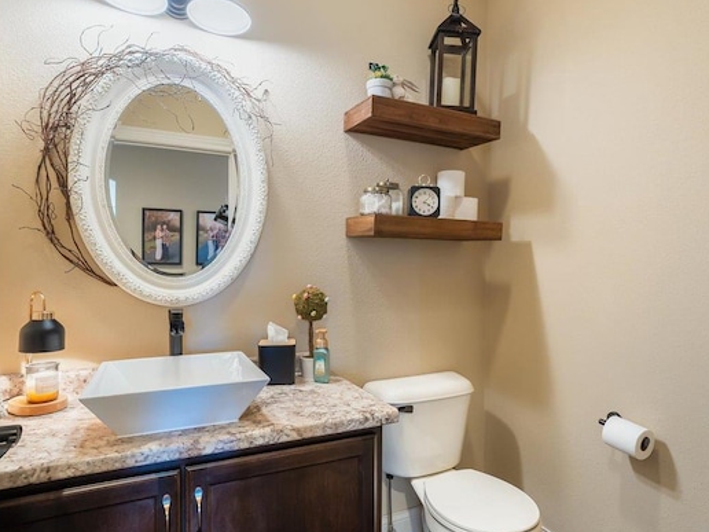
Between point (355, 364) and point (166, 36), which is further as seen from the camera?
point (355, 364)

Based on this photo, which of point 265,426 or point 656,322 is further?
point 656,322

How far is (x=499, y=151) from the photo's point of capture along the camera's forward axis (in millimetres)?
2109

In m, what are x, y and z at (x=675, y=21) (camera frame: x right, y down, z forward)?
(1.05, -0.80, 1.40)

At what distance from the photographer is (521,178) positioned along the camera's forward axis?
1.99 metres

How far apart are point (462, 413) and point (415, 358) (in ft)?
1.08

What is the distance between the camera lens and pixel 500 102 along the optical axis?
6.89 feet

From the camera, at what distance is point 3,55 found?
1362mm

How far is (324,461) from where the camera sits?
127cm

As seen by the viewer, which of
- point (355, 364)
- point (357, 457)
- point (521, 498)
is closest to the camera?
point (357, 457)

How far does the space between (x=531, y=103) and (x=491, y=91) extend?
291 millimetres

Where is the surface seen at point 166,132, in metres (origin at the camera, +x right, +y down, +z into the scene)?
(-0.68, -0.48, 1.58)

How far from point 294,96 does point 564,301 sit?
139cm

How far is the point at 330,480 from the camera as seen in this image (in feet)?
4.19

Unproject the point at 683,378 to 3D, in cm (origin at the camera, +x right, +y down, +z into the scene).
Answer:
(107, 37, 138)

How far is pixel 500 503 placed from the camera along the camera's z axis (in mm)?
1522

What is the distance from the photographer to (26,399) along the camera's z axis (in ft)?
4.15

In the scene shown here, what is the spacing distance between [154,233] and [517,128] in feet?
5.34

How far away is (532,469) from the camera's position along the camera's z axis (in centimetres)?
193

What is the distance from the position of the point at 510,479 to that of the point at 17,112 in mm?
2449

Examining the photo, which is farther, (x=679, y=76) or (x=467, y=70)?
(x=467, y=70)

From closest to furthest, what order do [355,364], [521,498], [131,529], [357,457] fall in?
[131,529] → [357,457] → [521,498] → [355,364]

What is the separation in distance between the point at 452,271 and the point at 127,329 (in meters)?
1.43
